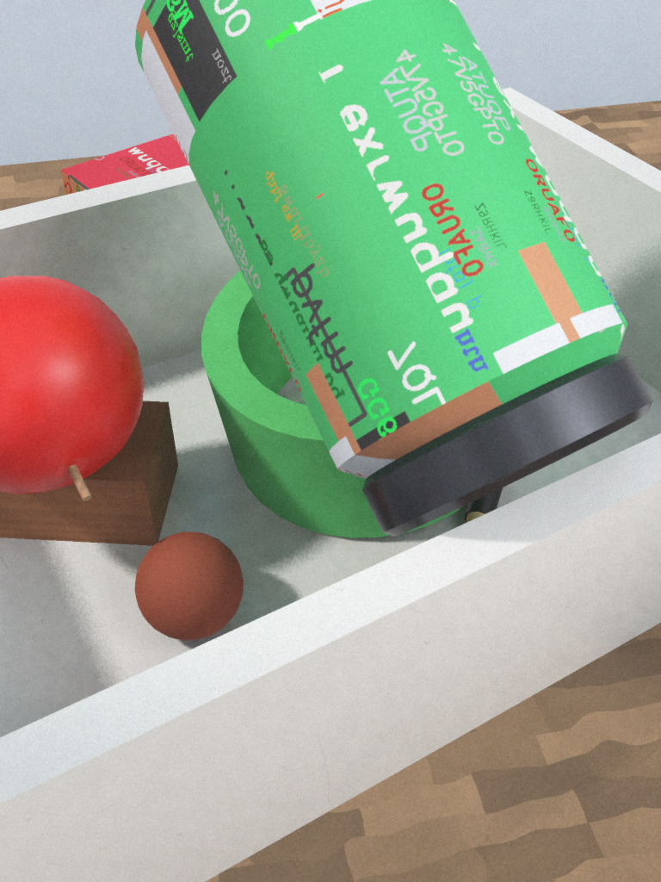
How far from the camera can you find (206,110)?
195mm

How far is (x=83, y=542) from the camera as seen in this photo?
0.933 feet

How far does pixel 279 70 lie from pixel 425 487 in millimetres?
92

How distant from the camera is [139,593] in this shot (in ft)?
0.802

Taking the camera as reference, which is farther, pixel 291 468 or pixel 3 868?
pixel 291 468

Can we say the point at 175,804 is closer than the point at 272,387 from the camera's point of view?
Yes

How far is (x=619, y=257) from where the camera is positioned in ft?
1.100

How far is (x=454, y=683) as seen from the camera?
8.50 inches

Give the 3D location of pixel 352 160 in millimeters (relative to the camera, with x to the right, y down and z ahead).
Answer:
(4, -57, 180)

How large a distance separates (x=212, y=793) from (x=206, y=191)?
135 mm

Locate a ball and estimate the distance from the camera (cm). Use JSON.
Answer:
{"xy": [188, 586], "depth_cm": 23.8}

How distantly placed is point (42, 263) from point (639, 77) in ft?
2.200

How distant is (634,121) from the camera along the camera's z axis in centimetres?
52.7

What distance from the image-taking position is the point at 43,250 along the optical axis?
0.298 m

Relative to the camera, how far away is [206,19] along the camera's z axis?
190 millimetres

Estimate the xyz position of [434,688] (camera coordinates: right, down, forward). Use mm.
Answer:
(25, 59, 212)

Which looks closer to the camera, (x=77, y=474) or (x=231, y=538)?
(x=77, y=474)

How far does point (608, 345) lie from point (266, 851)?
145mm
